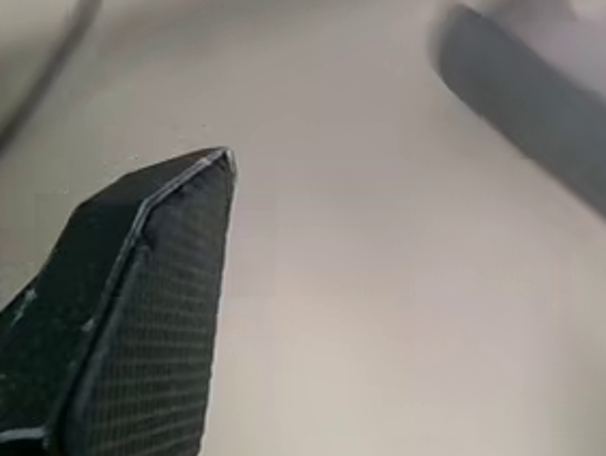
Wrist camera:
the point at (136,338)-the point at (506,76) closer to camera: the point at (136,338)
the point at (132,263)-the point at (534,171) closer to camera: the point at (132,263)
the point at (37,422)-the point at (448,117) closer to camera: the point at (37,422)
distance camera to the point at (145,276): 7.3 cm
Euclidean the point at (37,422)–the point at (506,76): 22.6 cm
d(the point at (534,171), the point at (145,276)): 21.0 cm
Euclidean the point at (136,338)–the point at (448,117): 23.8 cm
